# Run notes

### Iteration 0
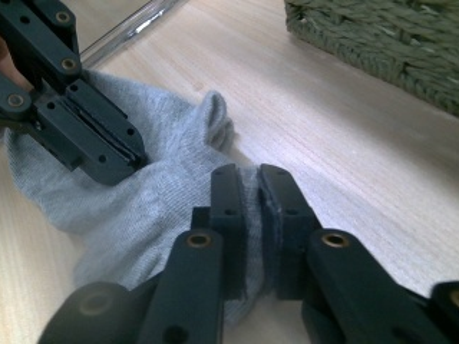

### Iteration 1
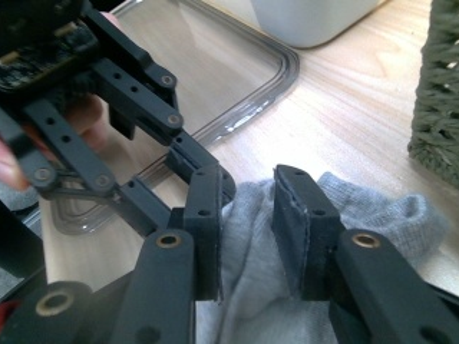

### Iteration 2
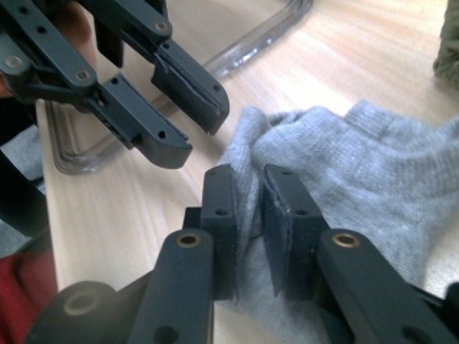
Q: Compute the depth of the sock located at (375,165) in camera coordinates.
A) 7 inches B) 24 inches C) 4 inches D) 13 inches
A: C
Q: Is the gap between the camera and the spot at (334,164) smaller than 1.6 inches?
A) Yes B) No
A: B
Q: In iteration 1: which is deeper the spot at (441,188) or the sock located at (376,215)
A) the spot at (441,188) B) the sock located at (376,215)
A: A
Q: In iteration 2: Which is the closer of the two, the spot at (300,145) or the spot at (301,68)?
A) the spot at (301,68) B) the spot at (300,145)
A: B
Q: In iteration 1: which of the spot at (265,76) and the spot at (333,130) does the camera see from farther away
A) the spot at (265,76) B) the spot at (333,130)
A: A
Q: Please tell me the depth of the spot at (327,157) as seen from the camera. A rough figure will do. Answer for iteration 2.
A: 4 inches.
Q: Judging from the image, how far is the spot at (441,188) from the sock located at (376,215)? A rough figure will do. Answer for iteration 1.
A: 2 inches.
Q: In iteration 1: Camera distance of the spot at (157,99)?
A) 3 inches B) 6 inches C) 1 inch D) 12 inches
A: B
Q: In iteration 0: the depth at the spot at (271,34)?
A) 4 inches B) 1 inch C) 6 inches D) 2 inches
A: C
